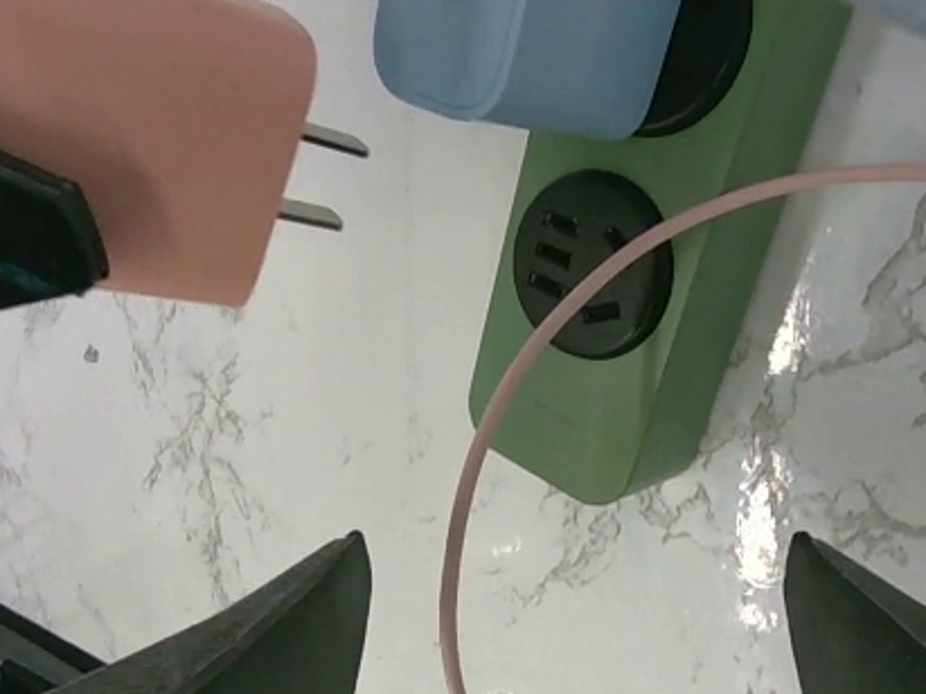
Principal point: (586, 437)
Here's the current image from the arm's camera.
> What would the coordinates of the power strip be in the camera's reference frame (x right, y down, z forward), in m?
0.004, -0.004, 0.180
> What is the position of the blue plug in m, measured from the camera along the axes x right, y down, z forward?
-0.005, -0.058, 0.125
